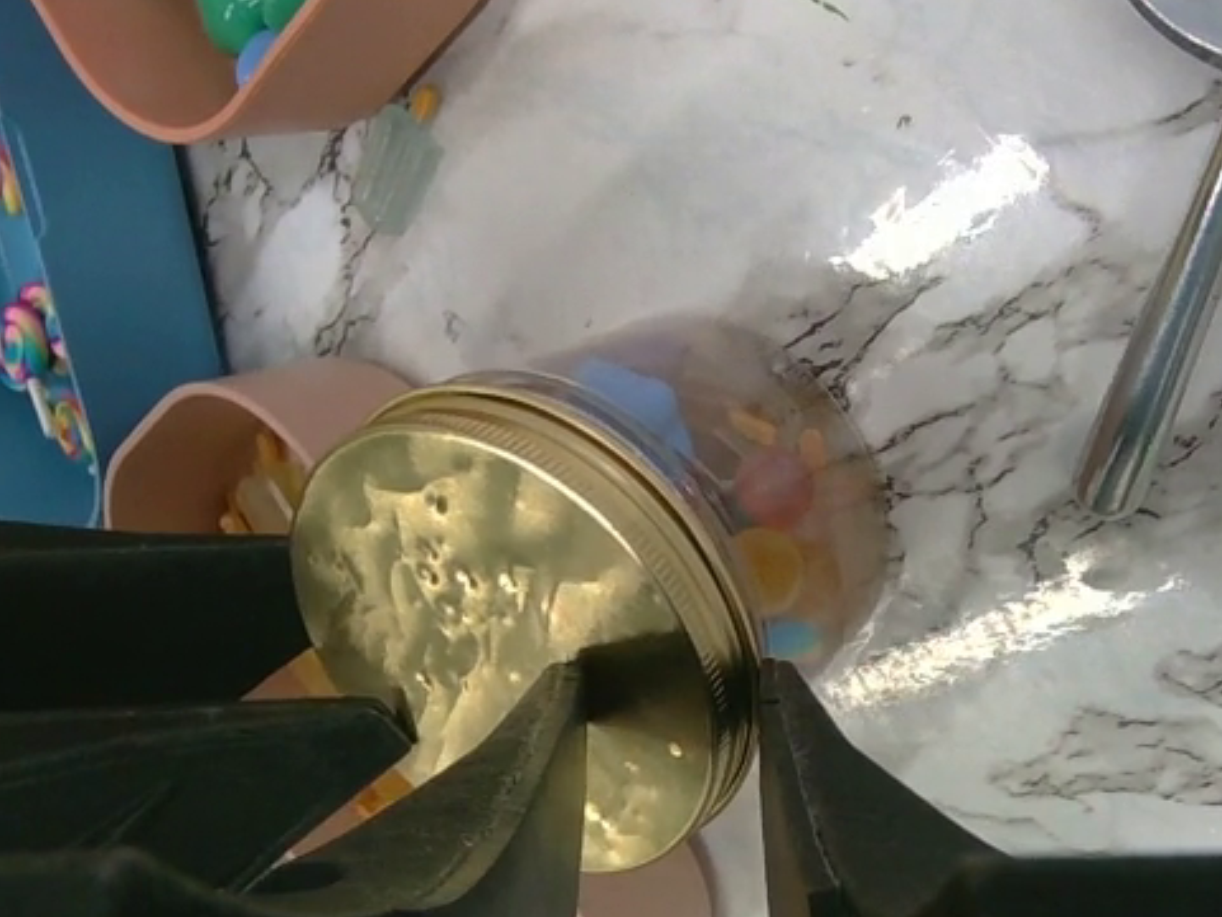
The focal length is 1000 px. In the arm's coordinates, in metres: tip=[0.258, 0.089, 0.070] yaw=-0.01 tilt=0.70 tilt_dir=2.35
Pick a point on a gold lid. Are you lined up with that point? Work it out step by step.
Gold lid: at (483, 539)
Spot straight below the gripper: (677, 688)
Offset right in the image ≈ -0.026 m
Offset up in the image ≈ 0.022 m
Image right, in the arm's axes = (cos(yaw), sin(yaw)) = (cos(-0.01), sin(-0.01)) = (1.000, -0.010)
Image up, in the arm's axes = (-sin(yaw), cos(yaw)) = (0.010, 1.000)
Move = offset right × image right + offset up × image up = -0.026 × (1.000, -0.010) + 0.022 × (0.010, 1.000) = (-0.026, 0.022) m
Target = tip + move = (0.258, 0.089) + (-0.026, 0.022) = (0.232, 0.111) m
Distance to move = √((-0.026)² + 0.022²) = 0.034 m
Lined up (within 0.02 m)? 0.034 ≥ 0.02, so no
